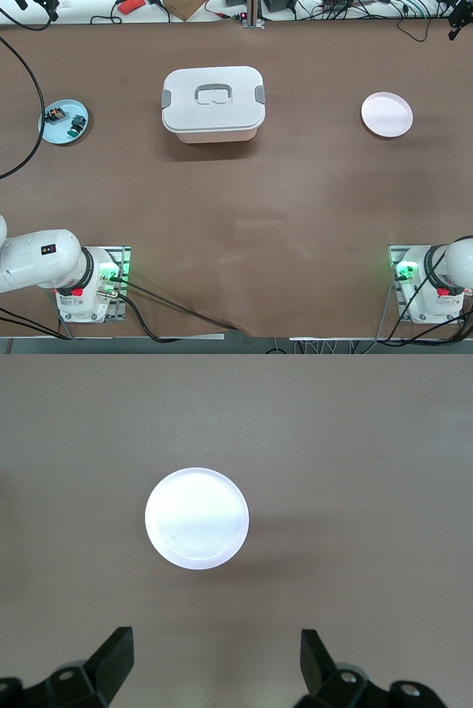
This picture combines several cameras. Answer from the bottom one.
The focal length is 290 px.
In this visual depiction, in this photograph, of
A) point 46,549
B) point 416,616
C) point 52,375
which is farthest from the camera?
point 416,616

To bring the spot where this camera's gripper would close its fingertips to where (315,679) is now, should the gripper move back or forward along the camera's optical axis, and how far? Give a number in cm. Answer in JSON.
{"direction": "back", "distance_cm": 4.3}

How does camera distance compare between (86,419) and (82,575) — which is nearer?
(86,419)

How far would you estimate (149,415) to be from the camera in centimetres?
49.0

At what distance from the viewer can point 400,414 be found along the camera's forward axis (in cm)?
50.3

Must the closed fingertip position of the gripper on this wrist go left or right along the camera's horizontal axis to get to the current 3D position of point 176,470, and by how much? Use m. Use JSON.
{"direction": "left", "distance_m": 0.100}

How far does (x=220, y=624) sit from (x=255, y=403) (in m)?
0.42

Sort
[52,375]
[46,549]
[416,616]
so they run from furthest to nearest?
[416,616] → [46,549] → [52,375]

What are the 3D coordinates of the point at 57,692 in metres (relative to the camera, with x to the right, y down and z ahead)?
(-0.062, 0.055, 0.098)

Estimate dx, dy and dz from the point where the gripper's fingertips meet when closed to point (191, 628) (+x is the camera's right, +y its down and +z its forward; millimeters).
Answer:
(-83, 135, 412)

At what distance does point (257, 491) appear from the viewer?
0.52 metres

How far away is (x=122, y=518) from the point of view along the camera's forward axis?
526 millimetres

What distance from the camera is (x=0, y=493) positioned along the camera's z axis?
1.667 ft

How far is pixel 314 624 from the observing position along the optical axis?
0.58 metres

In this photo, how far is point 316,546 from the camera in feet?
1.80

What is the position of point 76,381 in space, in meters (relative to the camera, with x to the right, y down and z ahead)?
(-0.272, -0.254, 0.474)

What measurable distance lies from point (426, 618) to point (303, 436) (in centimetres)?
45.2

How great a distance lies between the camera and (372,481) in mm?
526

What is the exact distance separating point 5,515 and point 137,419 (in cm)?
30.1

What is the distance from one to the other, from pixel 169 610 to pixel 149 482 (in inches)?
9.94

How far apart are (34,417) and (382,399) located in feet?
1.98

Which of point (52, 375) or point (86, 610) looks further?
point (86, 610)

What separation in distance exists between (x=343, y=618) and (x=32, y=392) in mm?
703

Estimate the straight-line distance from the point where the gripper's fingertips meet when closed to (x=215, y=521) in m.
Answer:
0.38

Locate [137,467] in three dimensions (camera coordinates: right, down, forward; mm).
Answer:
(-179, -116, 508)

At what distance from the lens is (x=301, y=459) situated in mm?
514

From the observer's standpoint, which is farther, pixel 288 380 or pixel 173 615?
pixel 173 615
